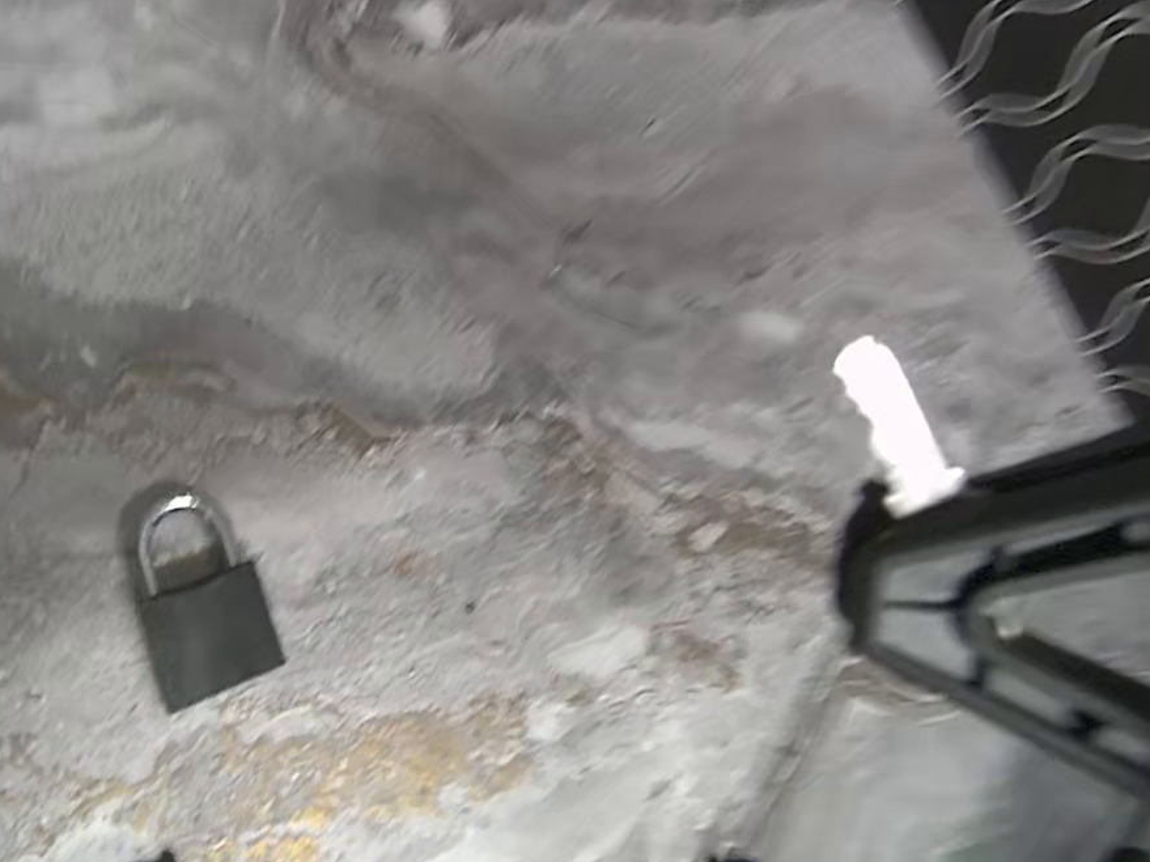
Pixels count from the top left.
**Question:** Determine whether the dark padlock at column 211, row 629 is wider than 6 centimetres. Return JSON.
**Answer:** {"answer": false}

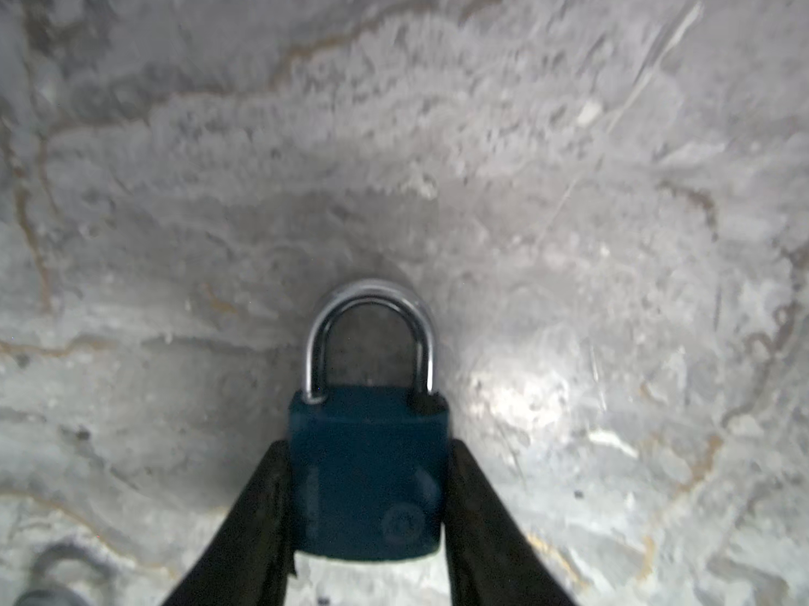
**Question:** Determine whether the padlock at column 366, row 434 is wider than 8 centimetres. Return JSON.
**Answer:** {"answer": false}

